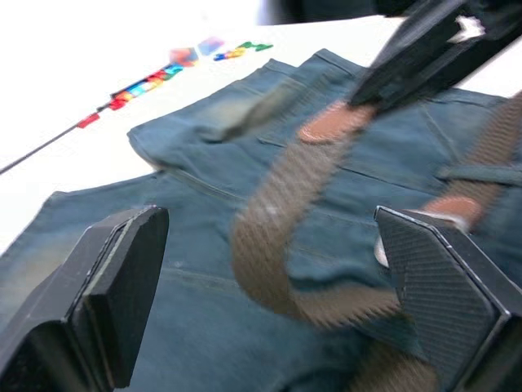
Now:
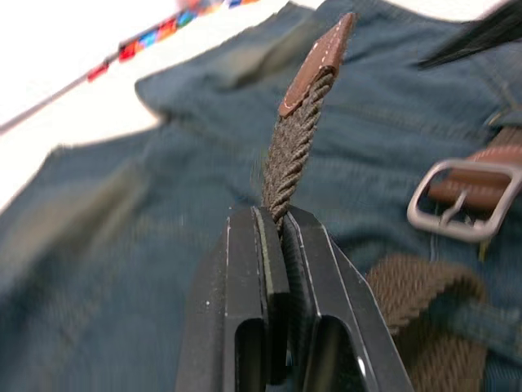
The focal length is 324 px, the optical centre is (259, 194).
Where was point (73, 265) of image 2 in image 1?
hidden
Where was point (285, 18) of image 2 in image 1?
[268, 73]
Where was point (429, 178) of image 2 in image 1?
hidden
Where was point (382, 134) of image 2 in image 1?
[355, 184]
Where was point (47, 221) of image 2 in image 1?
[45, 267]
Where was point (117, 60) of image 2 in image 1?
[107, 109]
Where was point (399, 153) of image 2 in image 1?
[369, 202]
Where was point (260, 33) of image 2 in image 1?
[246, 87]
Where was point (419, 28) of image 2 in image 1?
hidden
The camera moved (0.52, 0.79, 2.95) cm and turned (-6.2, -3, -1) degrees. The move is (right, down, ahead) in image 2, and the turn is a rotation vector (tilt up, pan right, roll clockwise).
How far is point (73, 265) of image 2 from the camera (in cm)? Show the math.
In image 1: hidden, so can't triangulate
Depth by eye ≈ 23.0 cm
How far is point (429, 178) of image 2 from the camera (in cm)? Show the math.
In image 1: hidden, so can't triangulate
Depth by eye ≈ 18.5 cm
